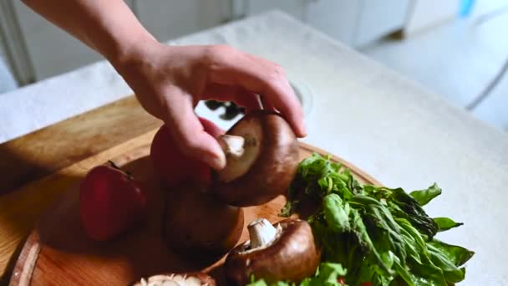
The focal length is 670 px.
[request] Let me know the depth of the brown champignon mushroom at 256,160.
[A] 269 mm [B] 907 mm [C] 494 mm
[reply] C
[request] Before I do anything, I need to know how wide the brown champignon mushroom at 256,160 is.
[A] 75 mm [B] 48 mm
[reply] A
